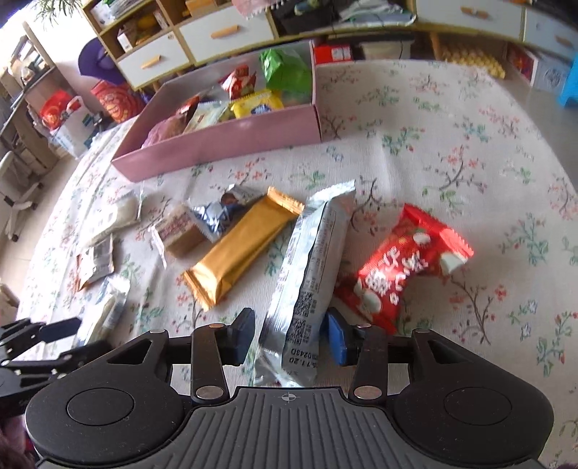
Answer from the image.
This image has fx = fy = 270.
Could you work out the distance between the red packet at 401,267 and the spot at 436,302? Answer in a sentence.
The estimated distance from the spot at 436,302 to the red packet at 401,267 is 0.044 m.
Estimate how far from the lens the gold bar at 242,253 is. Answer in a sentence.
The camera is separated from the gold bar at 242,253 by 0.195 m.
Estimate how far the long silver snack bar at 311,260 lies from the spot at 397,122 in the physical scene. Answer in a sentence.
The estimated distance from the long silver snack bar at 311,260 to the spot at 397,122 is 0.199 m.
I need to know if the long silver snack bar at 311,260 is closer than 0.17 m to the camera.
yes
Measure how far the gold bar at 242,253 and the spot at 93,315 are from each other. Answer in a sentence.
The real-world distance between the gold bar at 242,253 and the spot at 93,315 is approximately 0.160 m.
Tell me how far into the scene the spot at 294,299 sits, measured from the camera. Answer in a sentence.
The estimated depth of the spot at 294,299 from the camera is 0.121 m.
What's the camera depth reading for the red packet at 401,267? Answer in a sentence.
Along the camera's viewing axis, the red packet at 401,267 is 0.137 m out.
